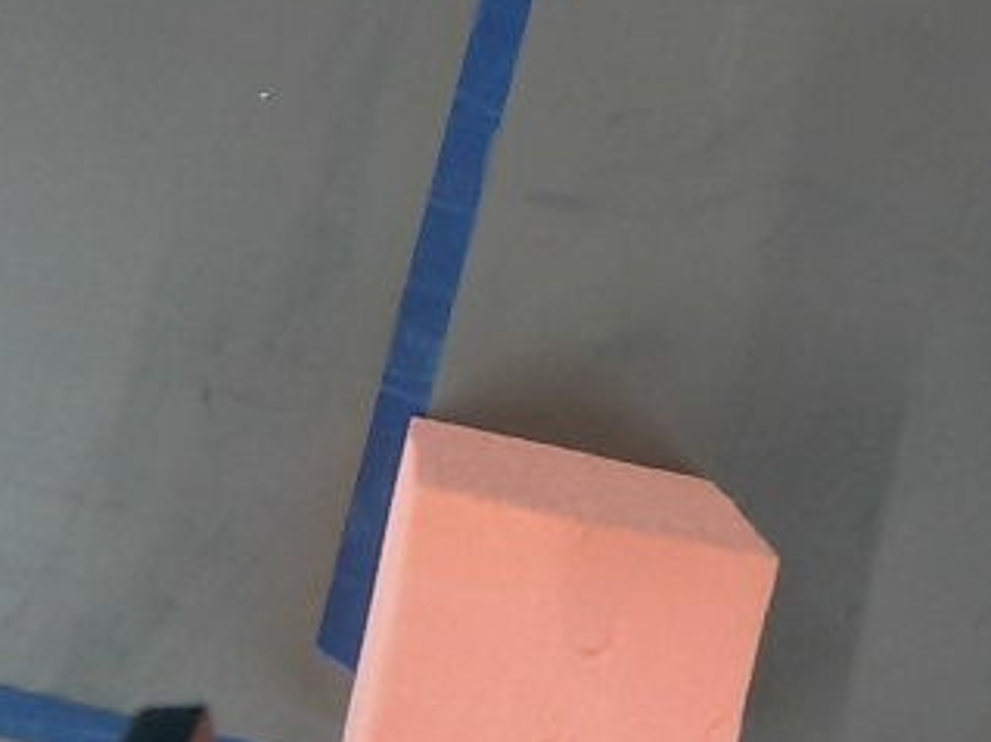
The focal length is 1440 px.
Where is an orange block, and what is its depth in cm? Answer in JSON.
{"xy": [570, 597], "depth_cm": 21.8}
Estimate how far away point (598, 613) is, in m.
0.219
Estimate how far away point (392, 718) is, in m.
0.218
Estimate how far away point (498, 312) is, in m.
0.277
